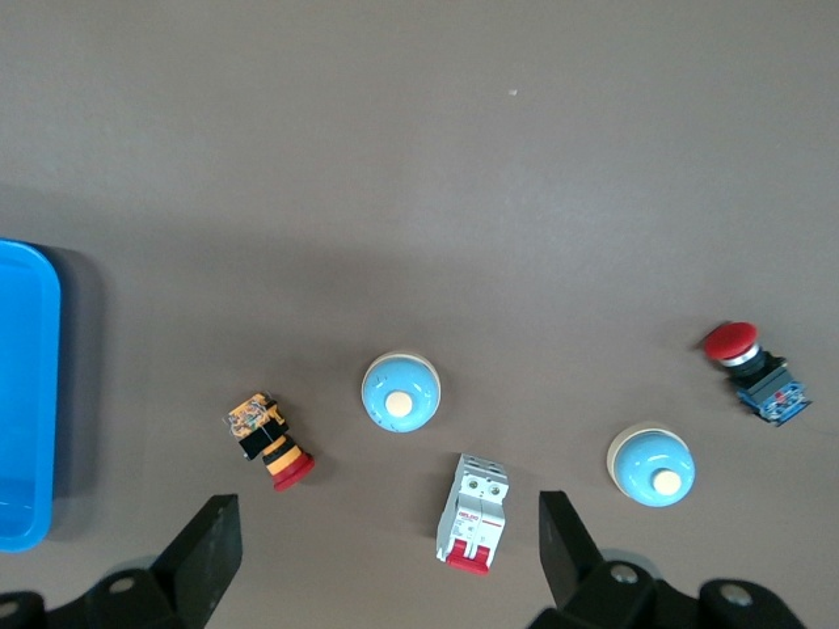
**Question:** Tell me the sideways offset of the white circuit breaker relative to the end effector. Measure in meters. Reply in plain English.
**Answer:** 0.047 metres to the right, more or less.

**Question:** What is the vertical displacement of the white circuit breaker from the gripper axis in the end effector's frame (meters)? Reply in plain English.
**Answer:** 0.117 metres down.

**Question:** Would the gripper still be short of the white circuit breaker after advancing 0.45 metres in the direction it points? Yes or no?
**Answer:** No

